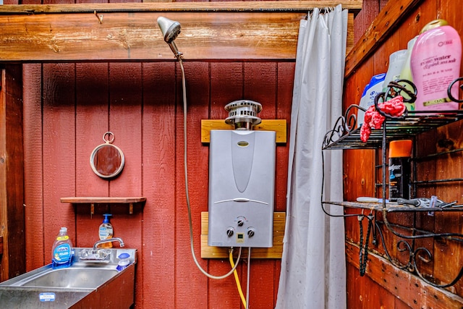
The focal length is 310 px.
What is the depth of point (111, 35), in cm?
154.6
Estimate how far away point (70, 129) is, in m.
1.781
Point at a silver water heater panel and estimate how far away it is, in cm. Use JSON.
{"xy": [241, 188], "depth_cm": 155.4}
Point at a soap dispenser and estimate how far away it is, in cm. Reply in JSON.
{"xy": [105, 231], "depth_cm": 172.1}
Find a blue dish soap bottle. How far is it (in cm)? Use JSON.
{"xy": [61, 250], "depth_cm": 166.9}
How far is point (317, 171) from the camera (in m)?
1.335
